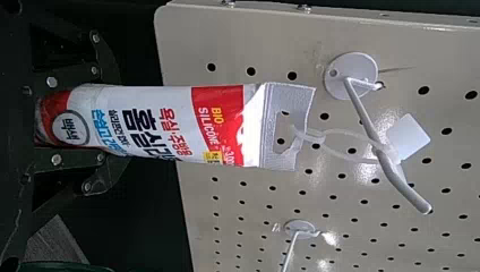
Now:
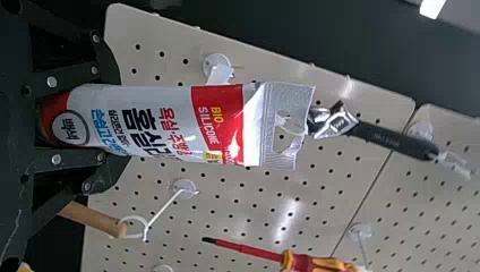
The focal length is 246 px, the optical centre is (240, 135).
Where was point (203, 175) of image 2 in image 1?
[325, 215]
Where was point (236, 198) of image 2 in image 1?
[373, 238]
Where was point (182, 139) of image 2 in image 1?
moved
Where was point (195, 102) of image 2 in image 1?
moved
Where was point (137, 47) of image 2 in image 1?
[210, 67]
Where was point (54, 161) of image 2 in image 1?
on the gripper
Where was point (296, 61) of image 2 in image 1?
out of view
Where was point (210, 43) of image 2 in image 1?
[336, 37]
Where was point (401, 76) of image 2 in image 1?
out of view
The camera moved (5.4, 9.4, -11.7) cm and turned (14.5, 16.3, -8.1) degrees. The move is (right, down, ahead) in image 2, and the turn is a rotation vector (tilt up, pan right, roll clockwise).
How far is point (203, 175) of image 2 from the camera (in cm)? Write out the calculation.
In image 1: (325, 215)
Lens distortion: small
Corrected for the turn = (325, 215) rotated by (-14.5, -16.3, 8.1) degrees = (240, 293)
Parallax in y = 293 - 175 = 118 px
Pixels from centre = 293 - 135 = 158 px
Depth = (focal length × move down - pixels from centre × move ahead) / parallax = (246 × 9.4 - 158 × (-11.7)) / 118 = (2312.4 - (-1848.6)) / 118 = 4161 / 118 = 35.3 cm
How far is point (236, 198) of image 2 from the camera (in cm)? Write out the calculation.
In image 1: (373, 238)
Lens distortion: small
Corrected for the turn = (373, 238) rotated by (-14.5, -16.3, 8.1) degrees = (285, 320)
Parallax in y = 320 - 198 = 122 px
Pixels from centre = 320 - 135 = 185 px
Depth = (focal length × move down - pixels from centre × move ahead) / parallax = (246 × 9.4 - 185 × (-11.7)) / 122 = (2312.4 - (-2164.5)) / 122 = 4476.9 / 122 = 36.7 cm
